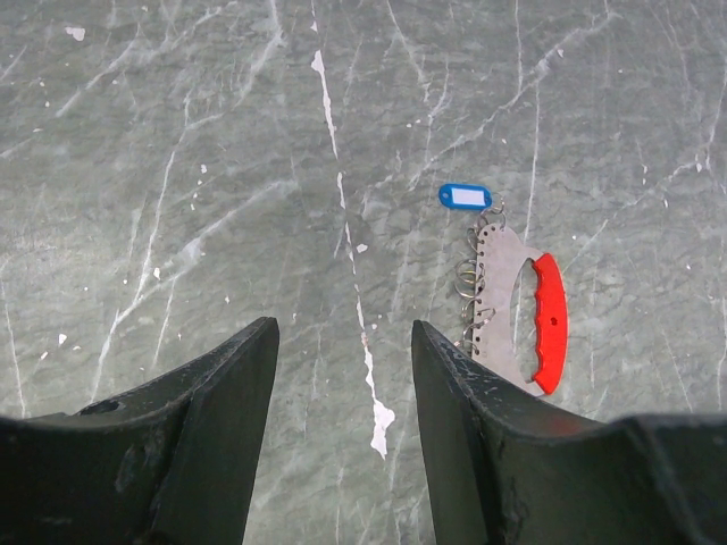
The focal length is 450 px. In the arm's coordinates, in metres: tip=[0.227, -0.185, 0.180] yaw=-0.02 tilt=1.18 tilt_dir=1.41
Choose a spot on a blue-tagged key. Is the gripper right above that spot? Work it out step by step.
Blue-tagged key: pixel (465, 196)
Where the gripper would land: (289, 370)
Error right in the picture ≈ 0.138 m
Error up in the picture ≈ 0.146 m
Picture right, in the arm's axes = (cos(yaw), sin(yaw)) = (cos(-0.02), sin(-0.02)) = (1.000, -0.020)
Picture up, in the arm's axes = (-sin(yaw), cos(yaw)) = (0.020, 1.000)
Move = error right * picture right + error up * picture up = 0.138 * (1.000, -0.020) + 0.146 * (0.020, 1.000) = (0.141, 0.143) m
New position = tip + move = (0.227, -0.185) + (0.141, 0.143) = (0.368, -0.042) m
Length of the move = sqrt(0.141^2 + 0.143^2) = 0.201 m
Lined up (within 0.02 m)? 0.201 >= 0.02, so no
